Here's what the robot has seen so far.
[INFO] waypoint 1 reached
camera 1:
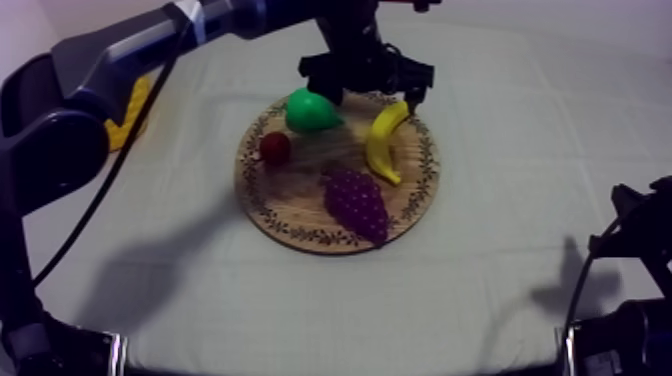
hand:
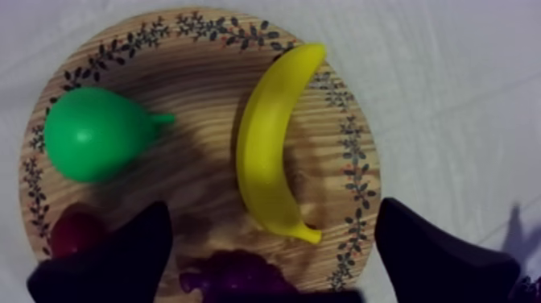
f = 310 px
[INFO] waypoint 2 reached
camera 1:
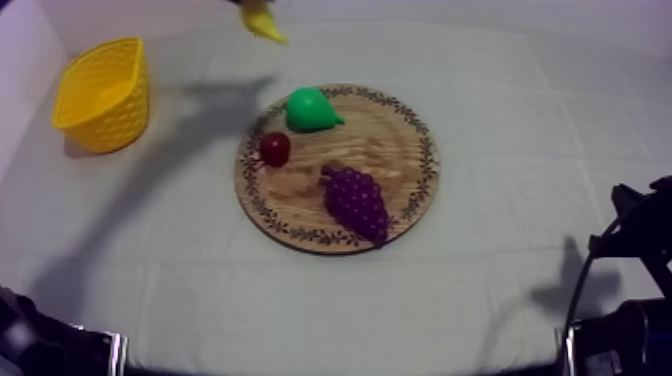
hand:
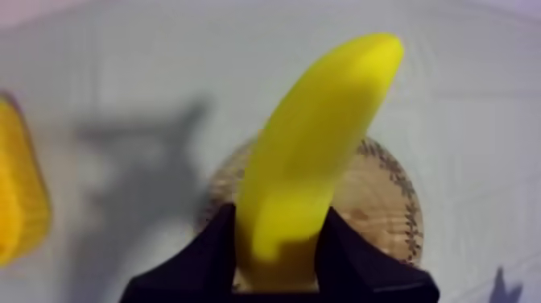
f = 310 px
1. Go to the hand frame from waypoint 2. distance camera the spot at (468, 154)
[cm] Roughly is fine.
The distance between the lens and the spot at (468, 154) is 48 centimetres.
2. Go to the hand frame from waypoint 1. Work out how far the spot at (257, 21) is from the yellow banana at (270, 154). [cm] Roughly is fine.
The yellow banana at (270, 154) lies at a distance from the spot at (257, 21) of about 11 centimetres.
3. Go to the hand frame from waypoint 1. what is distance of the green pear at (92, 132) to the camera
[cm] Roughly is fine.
The camera sees the green pear at (92, 132) at a depth of 18 centimetres.
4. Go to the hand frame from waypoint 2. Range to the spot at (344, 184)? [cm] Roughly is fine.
The camera sees the spot at (344, 184) at a depth of 44 centimetres.
